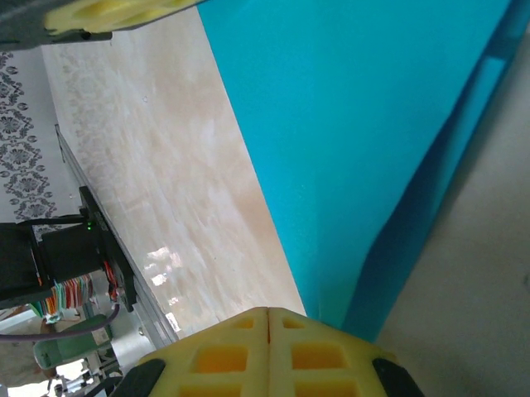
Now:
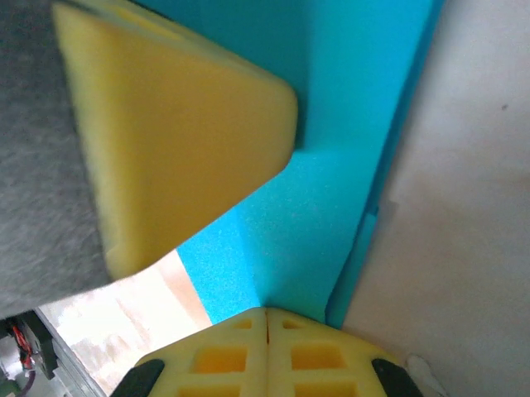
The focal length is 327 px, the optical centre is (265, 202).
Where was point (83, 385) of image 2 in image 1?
[155, 320]
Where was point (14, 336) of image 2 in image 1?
[105, 270]
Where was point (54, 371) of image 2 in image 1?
[133, 306]
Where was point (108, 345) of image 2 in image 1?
[178, 278]
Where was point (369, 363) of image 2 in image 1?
on the gripper
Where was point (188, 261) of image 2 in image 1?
[259, 169]
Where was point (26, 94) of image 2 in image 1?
out of view
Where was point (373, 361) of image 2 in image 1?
on the gripper
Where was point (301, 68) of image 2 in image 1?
out of view
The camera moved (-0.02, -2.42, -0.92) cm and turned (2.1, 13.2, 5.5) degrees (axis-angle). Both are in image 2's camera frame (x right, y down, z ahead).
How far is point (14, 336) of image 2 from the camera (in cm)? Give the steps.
Same point in image 1: (105, 270)
Lens distortion: small
With the camera's turn undone = (105, 270) rotated by (-2.1, -13.2, -5.5) degrees = (5, 316)
Parallax in y = 316 - 336 = -20 px
Pixels from centre = 316 - 202 = 114 px
Depth = (focal length * move down - pixels from centre * move ahead) / parallax = (327 * (-2.42) - 114 * (-0.92)) / (-20) = (-791.34 - (-104.88)) / (-20) = -686.46 / (-20) = 34.3 cm
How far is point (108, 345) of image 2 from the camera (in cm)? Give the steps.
Same point in image 1: (178, 278)
Lens distortion: small
With the camera's turn undone = (178, 278) rotated by (-2.1, -13.2, -5.5) degrees = (99, 311)
Parallax in y = 311 - 345 = -34 px
Pixels from centre = 311 - 202 = 109 px
Depth = (focal length * move down - pixels from centre * move ahead) / parallax = (327 * (-2.42) - 109 * (-0.92)) / (-34) = (-791.34 - (-100.28)) / (-34) = -691.06 / (-34) = 20.3 cm
